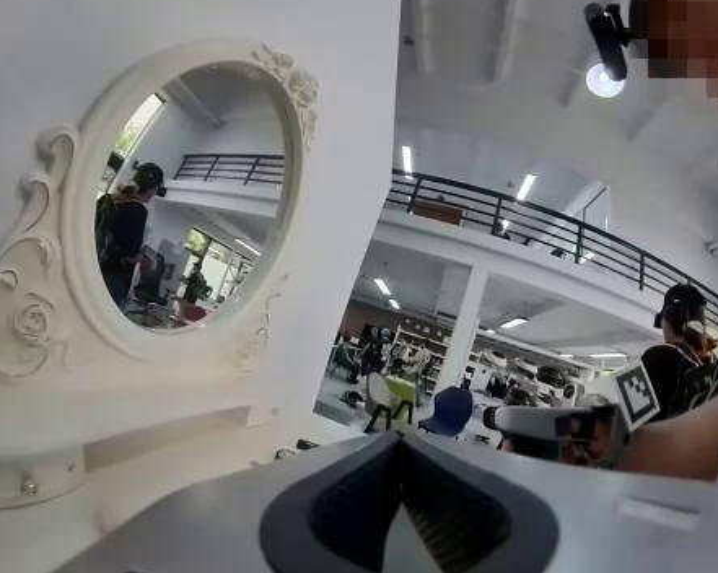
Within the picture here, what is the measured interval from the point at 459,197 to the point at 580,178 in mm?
3062

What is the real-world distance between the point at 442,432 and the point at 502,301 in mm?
3025

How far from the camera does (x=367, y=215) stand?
134.8cm

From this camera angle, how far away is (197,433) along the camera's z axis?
435mm

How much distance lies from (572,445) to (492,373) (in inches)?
123.27

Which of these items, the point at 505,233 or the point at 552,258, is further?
the point at 505,233

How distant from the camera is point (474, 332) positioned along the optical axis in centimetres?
277.8

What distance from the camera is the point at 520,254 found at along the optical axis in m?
2.75

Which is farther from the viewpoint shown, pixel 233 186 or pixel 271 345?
pixel 233 186

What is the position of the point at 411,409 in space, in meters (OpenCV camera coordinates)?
(0.447, 1.090, 1.976)

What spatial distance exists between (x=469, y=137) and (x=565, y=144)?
71.41 inches

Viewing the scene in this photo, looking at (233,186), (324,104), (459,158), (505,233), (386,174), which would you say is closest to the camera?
(324,104)

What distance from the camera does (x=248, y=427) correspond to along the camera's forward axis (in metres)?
0.55

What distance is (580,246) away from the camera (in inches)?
107.50

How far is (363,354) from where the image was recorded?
5441mm

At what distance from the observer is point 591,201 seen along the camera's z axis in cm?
352.3

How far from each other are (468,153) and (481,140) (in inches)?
34.91

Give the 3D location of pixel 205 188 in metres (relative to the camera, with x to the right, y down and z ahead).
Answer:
(-3.048, -1.986, 4.489)

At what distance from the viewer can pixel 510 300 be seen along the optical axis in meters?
3.85

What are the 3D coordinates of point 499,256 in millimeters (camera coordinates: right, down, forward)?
(1794, -425, 2882)

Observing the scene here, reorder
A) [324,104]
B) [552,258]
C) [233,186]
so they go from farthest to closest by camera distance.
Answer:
[233,186], [552,258], [324,104]

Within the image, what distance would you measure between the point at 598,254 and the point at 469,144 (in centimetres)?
333.1

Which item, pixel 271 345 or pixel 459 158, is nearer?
pixel 271 345
